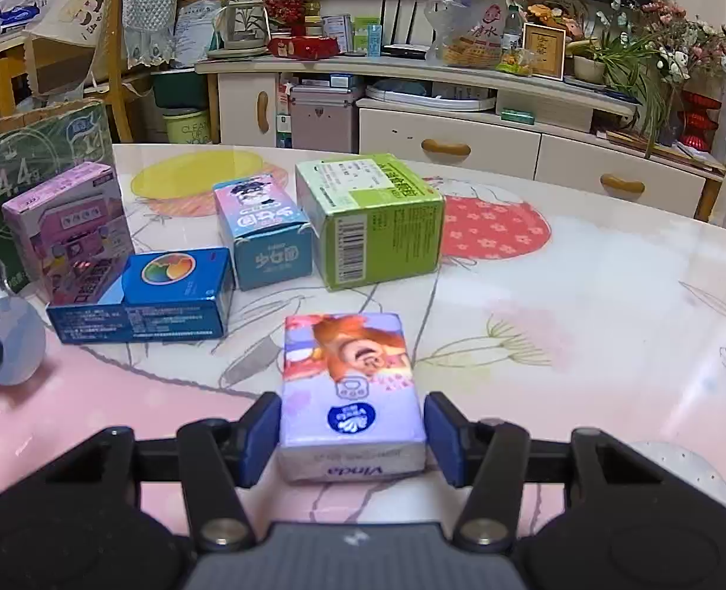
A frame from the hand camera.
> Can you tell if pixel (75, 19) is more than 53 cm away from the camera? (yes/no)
yes
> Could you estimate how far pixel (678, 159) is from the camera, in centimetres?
98.3
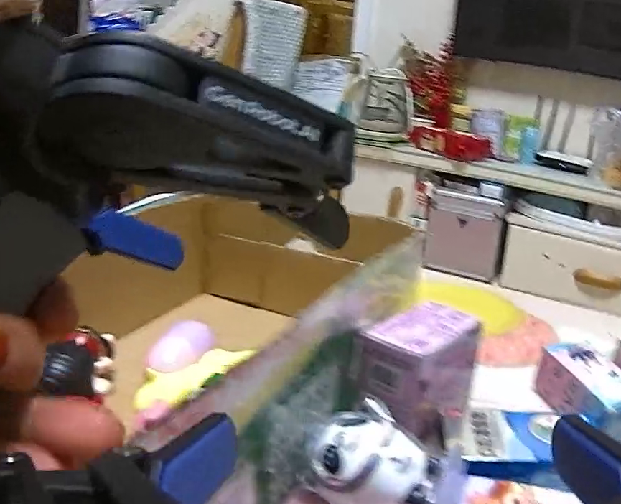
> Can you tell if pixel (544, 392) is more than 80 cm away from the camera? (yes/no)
no
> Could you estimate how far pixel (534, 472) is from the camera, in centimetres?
26.0
